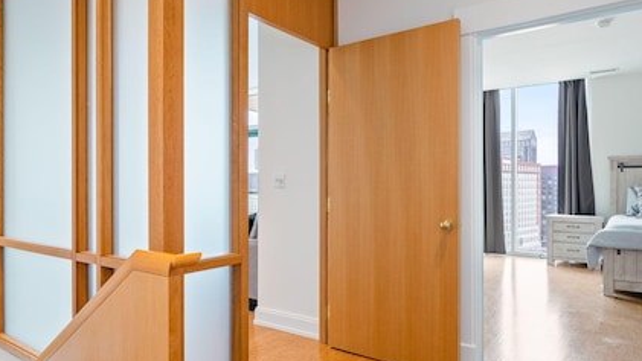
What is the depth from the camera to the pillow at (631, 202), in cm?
600.8
